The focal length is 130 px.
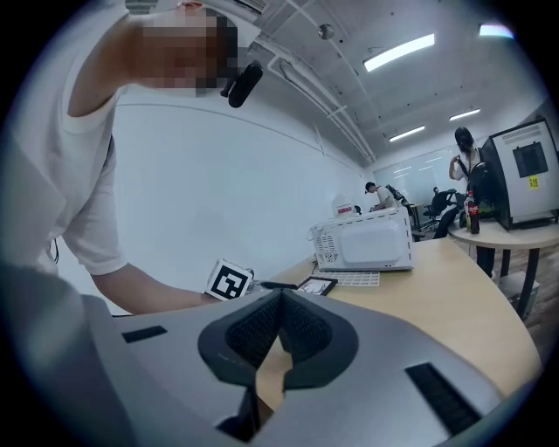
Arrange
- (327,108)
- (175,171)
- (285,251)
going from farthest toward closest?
(327,108), (285,251), (175,171)

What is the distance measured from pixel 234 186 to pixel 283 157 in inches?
28.45

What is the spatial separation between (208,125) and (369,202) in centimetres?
477.1

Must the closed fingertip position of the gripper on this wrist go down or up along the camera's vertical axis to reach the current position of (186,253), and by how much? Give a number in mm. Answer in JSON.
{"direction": "down", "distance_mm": 116}

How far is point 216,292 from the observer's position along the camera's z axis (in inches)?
7.95

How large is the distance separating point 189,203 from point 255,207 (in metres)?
0.476

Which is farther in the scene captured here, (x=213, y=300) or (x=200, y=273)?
(x=200, y=273)

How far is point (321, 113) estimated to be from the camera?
2.586m

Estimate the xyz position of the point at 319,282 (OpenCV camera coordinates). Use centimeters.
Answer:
(17.3, 26.6, 55.3)

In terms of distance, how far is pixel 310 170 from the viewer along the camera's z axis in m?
1.674

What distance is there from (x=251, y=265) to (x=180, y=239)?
49.3cm

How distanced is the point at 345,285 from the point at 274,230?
0.717 metres

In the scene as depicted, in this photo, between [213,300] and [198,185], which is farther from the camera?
[198,185]

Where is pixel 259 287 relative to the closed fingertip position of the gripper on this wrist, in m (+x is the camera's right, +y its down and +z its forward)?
(-0.039, 0.089, 0.166)

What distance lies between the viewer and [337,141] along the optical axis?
2895mm

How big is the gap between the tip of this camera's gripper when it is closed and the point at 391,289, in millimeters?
489

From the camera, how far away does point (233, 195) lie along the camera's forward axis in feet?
2.968

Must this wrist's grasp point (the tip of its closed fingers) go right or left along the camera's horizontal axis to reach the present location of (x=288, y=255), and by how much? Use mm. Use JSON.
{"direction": "right", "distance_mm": 77}

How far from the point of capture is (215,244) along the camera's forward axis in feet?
2.492

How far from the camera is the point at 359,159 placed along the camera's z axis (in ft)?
14.333

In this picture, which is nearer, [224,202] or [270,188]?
[224,202]

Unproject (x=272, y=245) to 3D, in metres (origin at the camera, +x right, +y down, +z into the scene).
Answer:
(-0.063, 0.182, 1.055)

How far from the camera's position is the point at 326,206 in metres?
1.779

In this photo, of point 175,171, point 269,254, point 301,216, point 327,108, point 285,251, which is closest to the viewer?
point 175,171

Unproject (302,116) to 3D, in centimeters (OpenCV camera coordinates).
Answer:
(38.3, -187.3, 192.6)

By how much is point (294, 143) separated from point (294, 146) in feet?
0.162

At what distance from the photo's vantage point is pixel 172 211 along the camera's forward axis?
2.036ft
